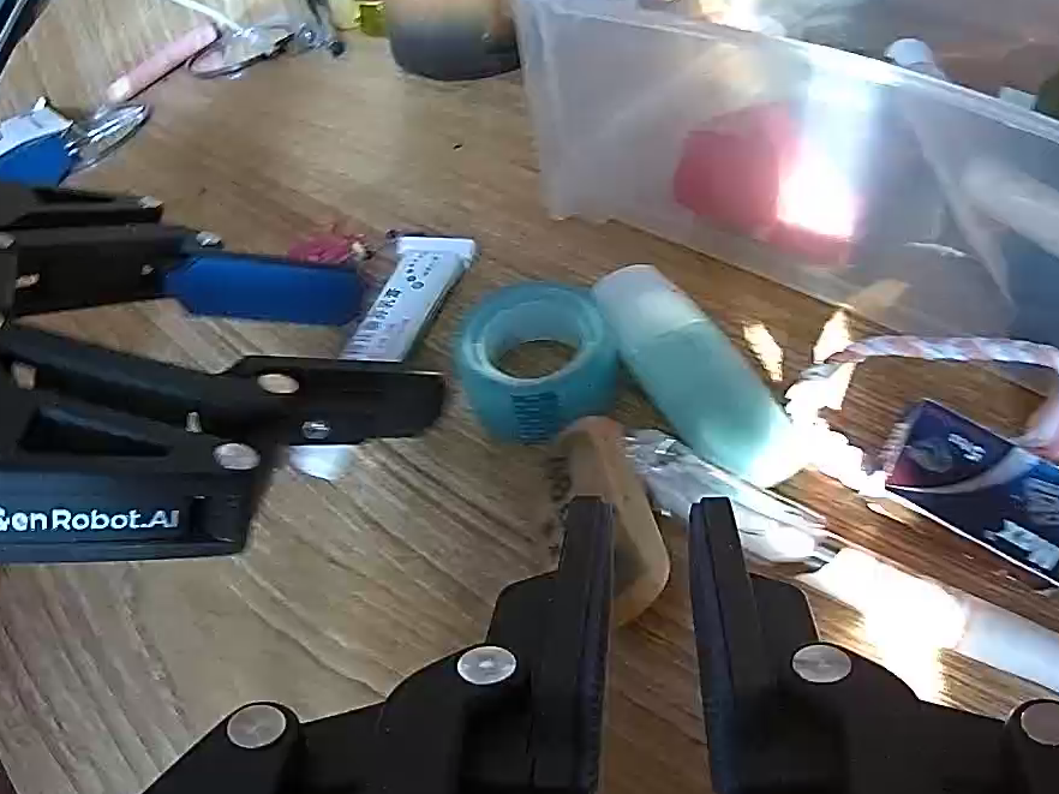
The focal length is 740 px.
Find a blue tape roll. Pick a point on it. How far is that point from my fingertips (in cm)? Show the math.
Where the fingertips would meet: pixel (644, 543), depth: about 12.9 cm
Blue tape roll: pixel (524, 315), depth: about 18.6 cm
Ahead = object depth - fingertip depth = 18.6 - 12.9 = 5.7 cm
Right of the fingertips: about -3.0 cm
Down from the fingertips: about -4.3 cm
Straight-line distance = sqrt(ahead^2 + right^2 + down^2) = sqrt(5.7^2 + (-3.0)^2 + (-4.3)^2) = 7.7 cm
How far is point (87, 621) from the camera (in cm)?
13.6
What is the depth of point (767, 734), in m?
0.070
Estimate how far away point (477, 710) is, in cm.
6.9
